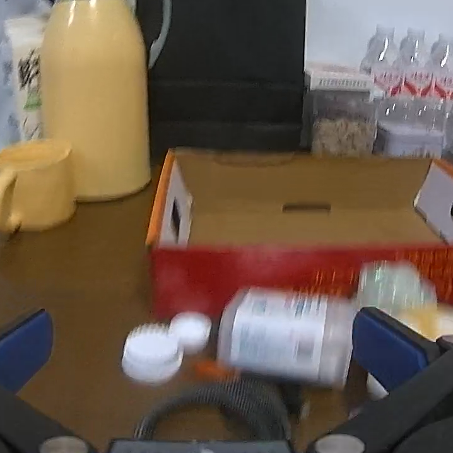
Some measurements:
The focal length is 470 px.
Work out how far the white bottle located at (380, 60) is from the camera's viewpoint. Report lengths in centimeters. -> roughly 75.6 cm
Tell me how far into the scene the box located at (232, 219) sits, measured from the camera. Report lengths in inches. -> roughly 20.8 in
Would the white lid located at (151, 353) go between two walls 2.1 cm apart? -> no
